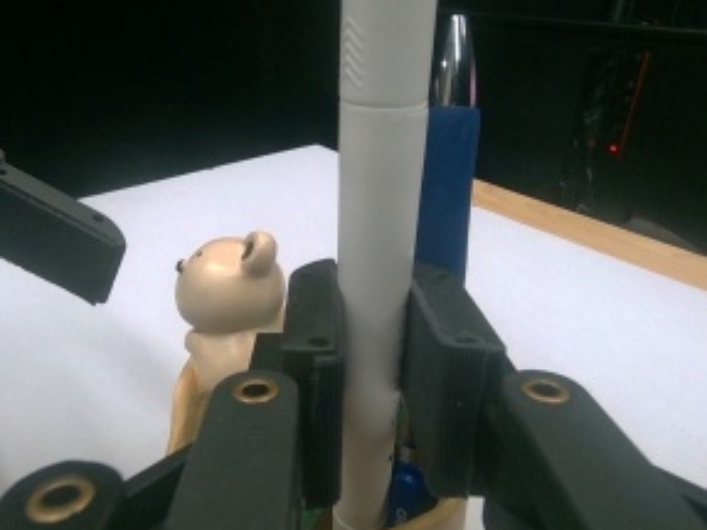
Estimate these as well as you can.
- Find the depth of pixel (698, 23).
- about 170.7 centimeters
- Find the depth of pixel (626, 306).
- about 30.8 centimeters
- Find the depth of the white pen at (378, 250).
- about 7.8 centimeters
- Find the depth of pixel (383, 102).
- about 6.8 centimeters
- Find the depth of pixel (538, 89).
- about 138.0 centimeters
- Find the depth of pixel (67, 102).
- about 81.0 centimeters
